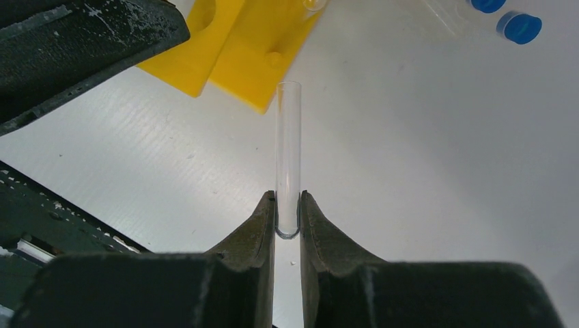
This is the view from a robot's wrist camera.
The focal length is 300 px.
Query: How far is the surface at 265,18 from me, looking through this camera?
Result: Approximately 7.7 inches.
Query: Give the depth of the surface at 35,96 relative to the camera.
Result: 3.8 inches.
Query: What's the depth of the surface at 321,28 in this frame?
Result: Somewhere near 8.4 inches.
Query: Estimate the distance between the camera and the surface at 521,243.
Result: 11.9 inches from the camera.
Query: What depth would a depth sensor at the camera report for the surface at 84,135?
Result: 8.7 inches, roughly.
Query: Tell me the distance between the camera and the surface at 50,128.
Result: Its depth is about 8.6 inches.
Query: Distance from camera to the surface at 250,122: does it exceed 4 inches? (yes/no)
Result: yes
